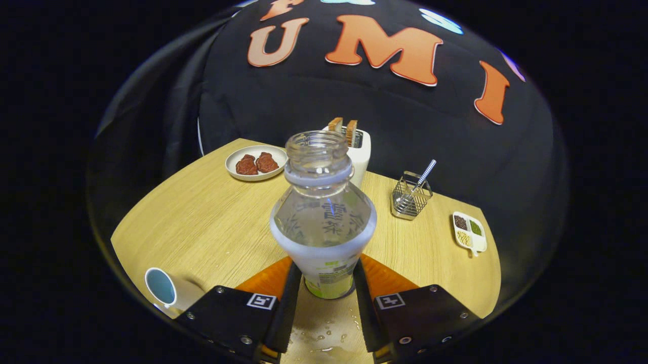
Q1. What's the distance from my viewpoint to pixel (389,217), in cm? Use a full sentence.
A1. The estimated depth of pixel (389,217) from the camera is 38.2 cm.

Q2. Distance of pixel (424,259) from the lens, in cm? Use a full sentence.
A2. Seen from the camera, pixel (424,259) lies at a depth of 29.4 cm.

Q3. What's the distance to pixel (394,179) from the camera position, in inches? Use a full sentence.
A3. The z-distance from the camera to pixel (394,179) is 22.2 in.

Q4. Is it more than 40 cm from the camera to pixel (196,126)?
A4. Yes

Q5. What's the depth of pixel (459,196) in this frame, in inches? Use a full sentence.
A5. Pixel (459,196) is at a depth of 19.6 in.

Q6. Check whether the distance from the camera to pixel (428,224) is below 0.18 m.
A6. No

